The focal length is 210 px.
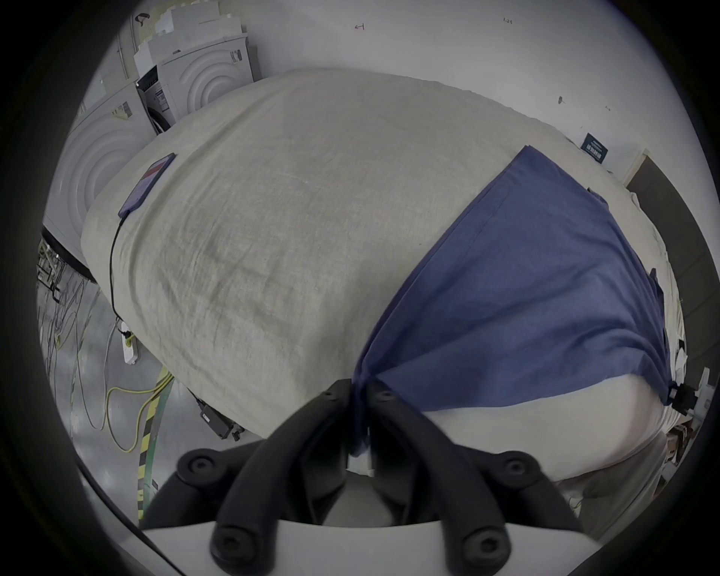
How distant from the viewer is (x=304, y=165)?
0.689ft

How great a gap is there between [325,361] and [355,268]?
2.68 inches

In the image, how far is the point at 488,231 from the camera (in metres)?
0.17

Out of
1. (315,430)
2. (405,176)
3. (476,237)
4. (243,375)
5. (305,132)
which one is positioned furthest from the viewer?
(305,132)

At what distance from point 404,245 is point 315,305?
0.270ft

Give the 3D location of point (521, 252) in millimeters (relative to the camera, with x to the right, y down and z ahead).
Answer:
(153, -34, 163)

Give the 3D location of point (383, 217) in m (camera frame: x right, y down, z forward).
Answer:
(0.020, -0.061, 0.175)

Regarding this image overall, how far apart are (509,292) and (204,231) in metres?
0.29

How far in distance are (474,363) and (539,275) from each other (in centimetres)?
11.1

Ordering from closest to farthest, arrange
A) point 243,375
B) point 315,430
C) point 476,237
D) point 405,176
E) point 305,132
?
point 315,430
point 243,375
point 476,237
point 405,176
point 305,132

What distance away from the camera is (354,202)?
0.18 metres

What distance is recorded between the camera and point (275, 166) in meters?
0.21

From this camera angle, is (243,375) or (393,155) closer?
(243,375)

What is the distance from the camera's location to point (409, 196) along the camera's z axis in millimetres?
188

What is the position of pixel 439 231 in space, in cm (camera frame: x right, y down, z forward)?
(6.8, -4.9, 17.0)

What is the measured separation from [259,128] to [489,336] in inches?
16.91

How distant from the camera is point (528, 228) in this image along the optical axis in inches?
6.95

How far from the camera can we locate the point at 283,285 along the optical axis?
0.481ft

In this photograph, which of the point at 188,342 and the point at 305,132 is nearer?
the point at 188,342

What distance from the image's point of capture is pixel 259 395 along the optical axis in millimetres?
126

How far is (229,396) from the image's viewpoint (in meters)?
0.14

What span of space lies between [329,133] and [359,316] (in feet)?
0.87

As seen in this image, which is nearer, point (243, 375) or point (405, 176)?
point (243, 375)
